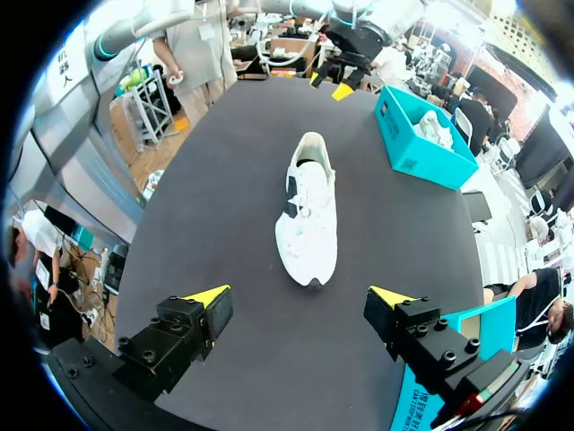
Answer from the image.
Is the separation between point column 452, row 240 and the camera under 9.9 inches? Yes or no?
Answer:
no
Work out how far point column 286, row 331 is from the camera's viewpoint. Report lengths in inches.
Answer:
Its depth is about 11.3 inches.
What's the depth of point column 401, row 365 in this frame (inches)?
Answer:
Roughly 10.2 inches from the viewpoint.
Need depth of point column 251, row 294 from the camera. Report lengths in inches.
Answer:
12.3 inches from the camera.
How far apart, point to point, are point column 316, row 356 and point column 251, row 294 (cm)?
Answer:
Close to 16.3 centimeters.
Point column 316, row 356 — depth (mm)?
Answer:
About 271 millimeters.
